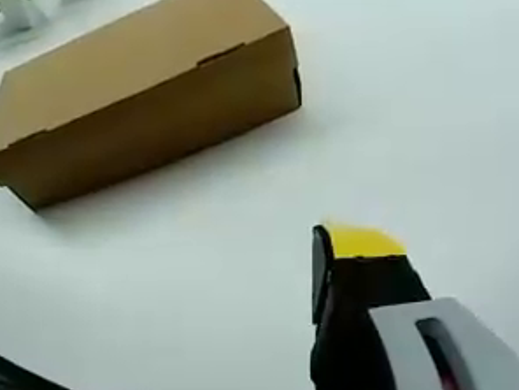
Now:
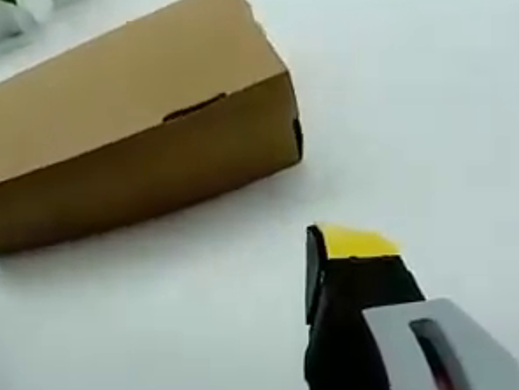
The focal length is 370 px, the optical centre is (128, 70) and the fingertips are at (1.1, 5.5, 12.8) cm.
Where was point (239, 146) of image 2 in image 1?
[250, 92]
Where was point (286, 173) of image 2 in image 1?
[288, 117]
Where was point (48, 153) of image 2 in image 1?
[99, 101]
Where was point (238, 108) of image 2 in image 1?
[250, 58]
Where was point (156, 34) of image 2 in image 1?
[169, 13]
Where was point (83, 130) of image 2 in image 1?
[127, 81]
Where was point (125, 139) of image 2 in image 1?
[164, 83]
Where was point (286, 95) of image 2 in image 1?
[287, 48]
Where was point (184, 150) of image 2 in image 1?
[209, 93]
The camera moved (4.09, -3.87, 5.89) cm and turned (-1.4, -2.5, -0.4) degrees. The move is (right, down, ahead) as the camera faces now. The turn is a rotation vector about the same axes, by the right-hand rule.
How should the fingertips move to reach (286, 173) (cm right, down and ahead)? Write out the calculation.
Same point in image 1: (288, 117)
Lens distortion: too large to triangulate
Estimated depth: about 24.7 cm
Right of the camera: about 11.7 cm
Down from the camera: about 7.5 cm
Offset = (right, down, depth) - fingertips = (11.7, 7.5, 24.7) - (1.1, 5.5, 12.8) = (10.6, 2.0, 11.9) cm
Between the fingers? no
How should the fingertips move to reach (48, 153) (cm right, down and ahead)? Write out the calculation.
Same point in image 1: (99, 101)
Lens distortion: small
Corrected for the turn = (99, 101) rotated by (1.4, 2.5, 0.4) degrees = (115, 92)
Parallax in x = 115 - 48 = 67 px
Pixels from centre = 115 - 128 = -13 px
Depth = (focal length * move right - pixels from centre * move ahead) / parallax = (370 * 4.09 - (-13) * 5.89) / 67 = (1513.3 - (-76.57)) / 67 = 1589.87 / 67 = 23.7 cm
Right of the camera: about -5.3 cm
Down from the camera: about 5.5 cm
Offset = (right, down, depth) - fingertips = (-5.3, 5.5, 23.7) - (1.1, 5.5, 12.8) = (-6.4, 0.0, 10.9) cm
Between the fingers? no
